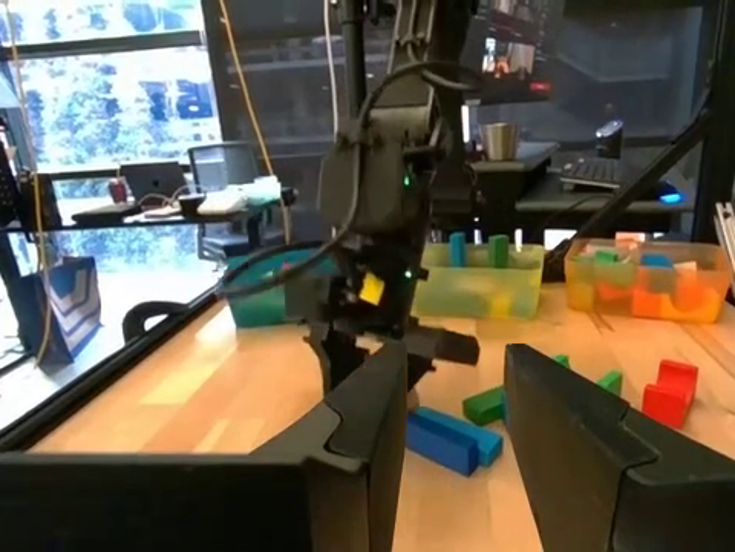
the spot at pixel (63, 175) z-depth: 3.50 metres
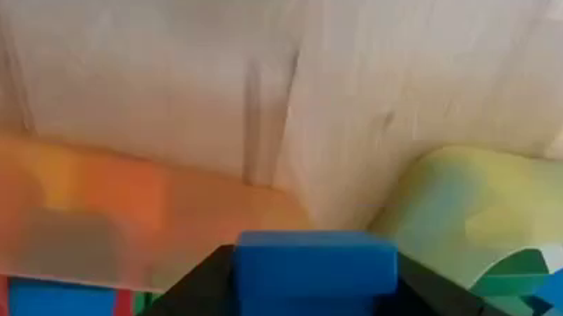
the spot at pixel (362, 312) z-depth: 0.09 metres
